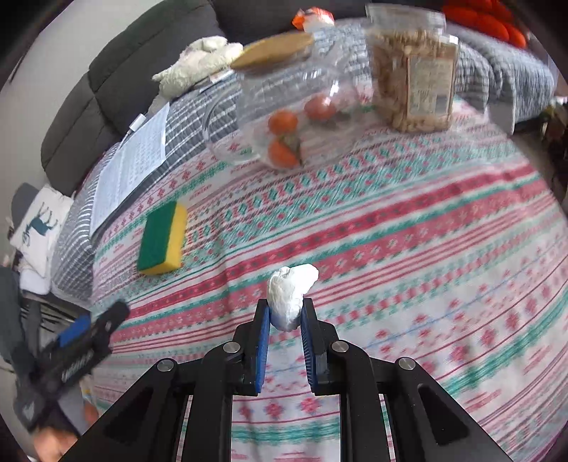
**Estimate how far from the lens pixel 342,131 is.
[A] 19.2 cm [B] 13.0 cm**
A

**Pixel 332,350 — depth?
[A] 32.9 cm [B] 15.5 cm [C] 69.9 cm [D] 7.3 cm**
D

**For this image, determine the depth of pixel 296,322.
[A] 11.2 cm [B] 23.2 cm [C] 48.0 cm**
A

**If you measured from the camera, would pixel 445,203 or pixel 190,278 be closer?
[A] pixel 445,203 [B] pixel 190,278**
A

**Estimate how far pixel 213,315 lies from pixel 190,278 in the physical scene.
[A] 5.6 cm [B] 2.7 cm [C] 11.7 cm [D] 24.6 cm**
A

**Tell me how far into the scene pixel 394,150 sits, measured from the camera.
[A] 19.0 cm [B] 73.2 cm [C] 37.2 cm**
A

